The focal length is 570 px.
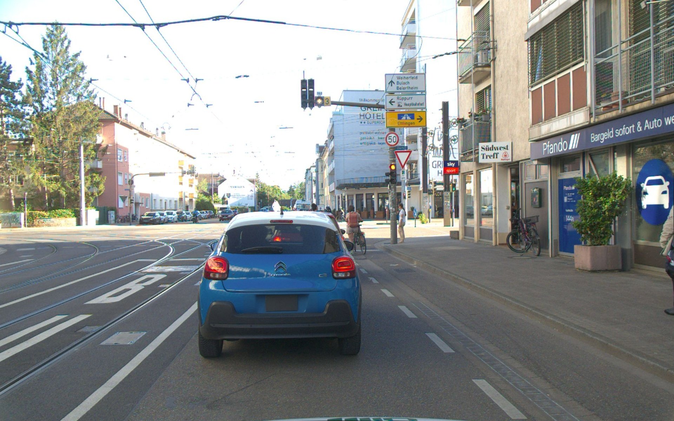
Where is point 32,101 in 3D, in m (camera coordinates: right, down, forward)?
(-30.51, -9.89, 55.82)

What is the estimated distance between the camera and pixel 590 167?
1311cm

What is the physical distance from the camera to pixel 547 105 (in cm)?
1392

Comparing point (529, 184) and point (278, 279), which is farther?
point (529, 184)

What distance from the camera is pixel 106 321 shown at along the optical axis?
7.85 metres

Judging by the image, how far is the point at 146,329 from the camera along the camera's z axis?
7276mm

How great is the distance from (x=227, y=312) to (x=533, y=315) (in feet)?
15.1

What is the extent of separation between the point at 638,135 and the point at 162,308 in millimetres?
8800

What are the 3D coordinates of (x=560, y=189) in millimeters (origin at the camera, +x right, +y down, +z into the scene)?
(5655, -437, 14713)

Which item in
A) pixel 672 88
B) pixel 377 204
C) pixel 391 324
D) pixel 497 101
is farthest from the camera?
pixel 377 204

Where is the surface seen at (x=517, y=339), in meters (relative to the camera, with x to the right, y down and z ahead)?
(2.08, 1.50, 6.75)

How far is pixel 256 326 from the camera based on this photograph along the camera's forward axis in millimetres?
5516

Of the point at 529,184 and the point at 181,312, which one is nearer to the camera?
the point at 181,312

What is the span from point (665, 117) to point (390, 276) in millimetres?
6517

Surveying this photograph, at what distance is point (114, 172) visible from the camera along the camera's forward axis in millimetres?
68602

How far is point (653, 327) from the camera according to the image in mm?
6545

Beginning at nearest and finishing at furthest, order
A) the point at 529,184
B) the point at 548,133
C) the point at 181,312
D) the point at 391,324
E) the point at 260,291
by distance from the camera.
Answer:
the point at 260,291, the point at 391,324, the point at 181,312, the point at 548,133, the point at 529,184

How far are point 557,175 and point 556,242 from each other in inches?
65.7

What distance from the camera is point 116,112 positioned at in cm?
7892

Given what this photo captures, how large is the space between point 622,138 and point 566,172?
3.57 meters

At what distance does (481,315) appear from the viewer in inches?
323

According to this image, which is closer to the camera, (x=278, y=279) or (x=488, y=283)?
(x=278, y=279)

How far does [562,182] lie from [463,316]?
25.6 ft
